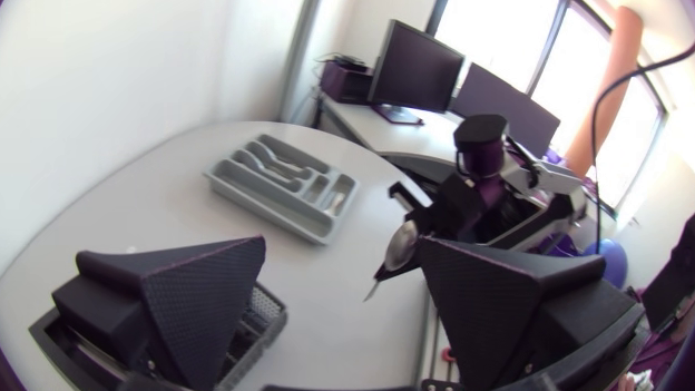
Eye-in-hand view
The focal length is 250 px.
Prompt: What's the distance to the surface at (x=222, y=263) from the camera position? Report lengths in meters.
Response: 0.076 meters.

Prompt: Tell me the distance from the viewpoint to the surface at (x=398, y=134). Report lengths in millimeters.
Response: 1280 millimeters.

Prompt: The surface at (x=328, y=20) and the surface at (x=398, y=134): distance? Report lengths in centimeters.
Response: 98.2 centimeters.

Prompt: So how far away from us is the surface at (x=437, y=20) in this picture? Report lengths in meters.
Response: 1.709 meters.

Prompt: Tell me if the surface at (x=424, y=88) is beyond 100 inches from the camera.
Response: No.

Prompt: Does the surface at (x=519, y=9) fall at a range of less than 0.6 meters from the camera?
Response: No.

